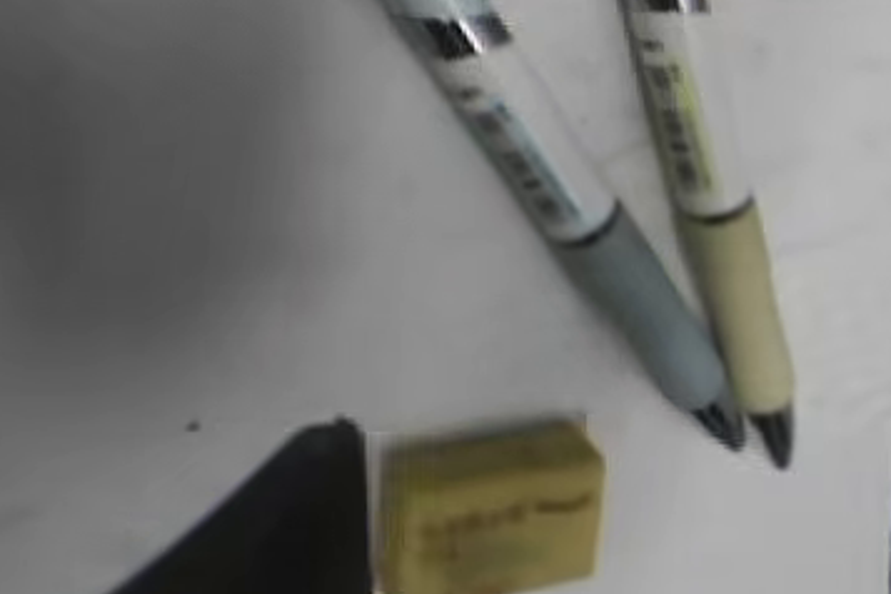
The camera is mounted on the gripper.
What's the along-axis gap between the gripper tips and the cream pen at x=667, y=43 in mm? A rough figure will do. Number only.
62
What's the move from fingertips to the blue pen at x=462, y=43, per gripper axis in mm? A rough figure will do. Number only. Positive means left and down and forward.
[20, -34, 48]
Give the lateral move that would center the gripper on the cream pen at x=667, y=43. In mm, please. A rough figure will do. Number only. Count left as positive.
-6
on the wrist cam picture how far up or down is the cream pen at x=667, y=43 from where the fingers aim
In mm, please. A rough figure will do. Number only. Use signs: + is down.
-31
